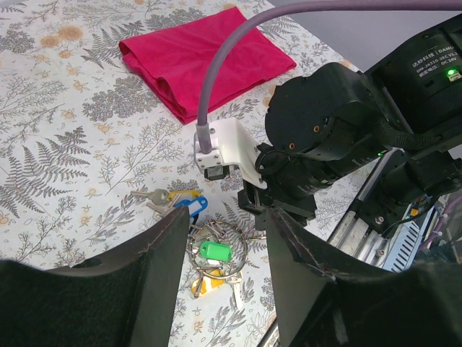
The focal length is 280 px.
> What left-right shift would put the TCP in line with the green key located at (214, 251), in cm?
2.1 to the left
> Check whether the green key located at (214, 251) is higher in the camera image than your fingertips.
Nope
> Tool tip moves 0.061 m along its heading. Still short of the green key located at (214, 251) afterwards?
Yep
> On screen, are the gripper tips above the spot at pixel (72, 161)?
Nope
